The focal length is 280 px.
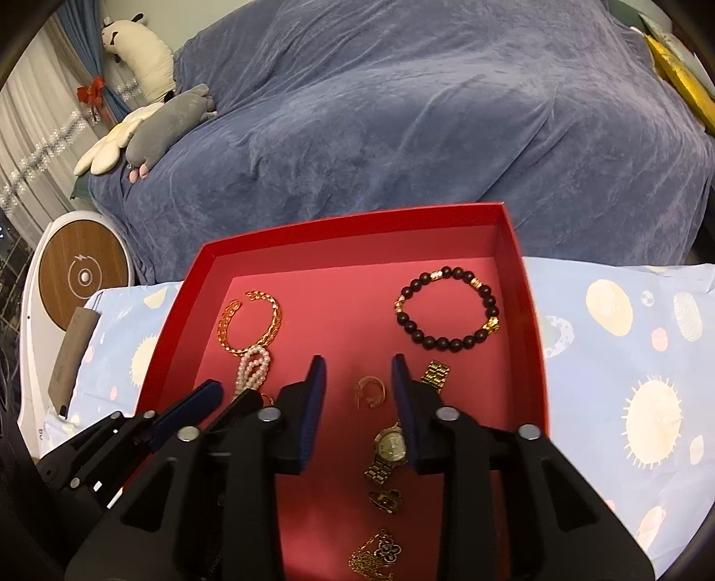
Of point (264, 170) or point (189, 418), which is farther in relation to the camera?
point (264, 170)

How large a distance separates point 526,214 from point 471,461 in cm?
59.8

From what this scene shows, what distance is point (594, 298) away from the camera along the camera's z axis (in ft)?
0.468

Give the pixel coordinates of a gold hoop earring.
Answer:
(371, 391)

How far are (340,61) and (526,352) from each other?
0.919 meters

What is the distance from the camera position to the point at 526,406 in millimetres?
103

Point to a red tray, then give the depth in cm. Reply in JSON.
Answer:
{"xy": [358, 228], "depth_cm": 18.1}

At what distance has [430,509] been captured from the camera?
107 millimetres

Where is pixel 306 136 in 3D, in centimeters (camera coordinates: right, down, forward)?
(-11.1, -33.3, 52.2)

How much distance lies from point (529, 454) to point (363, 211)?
0.599 meters

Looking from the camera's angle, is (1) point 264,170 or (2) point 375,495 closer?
(2) point 375,495

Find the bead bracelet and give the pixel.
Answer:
(447, 313)

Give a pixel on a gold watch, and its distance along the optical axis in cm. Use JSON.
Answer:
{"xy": [391, 443], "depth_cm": 12.9}

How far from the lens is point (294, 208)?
0.651 metres

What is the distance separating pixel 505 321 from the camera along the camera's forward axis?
151 mm

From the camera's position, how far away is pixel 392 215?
16.7 centimetres

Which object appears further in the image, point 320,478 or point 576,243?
point 576,243

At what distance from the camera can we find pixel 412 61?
546 millimetres

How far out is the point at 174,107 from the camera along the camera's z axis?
702 mm

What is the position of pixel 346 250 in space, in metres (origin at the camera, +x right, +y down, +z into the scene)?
(-0.008, -0.029, 0.199)

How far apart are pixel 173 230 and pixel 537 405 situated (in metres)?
1.018
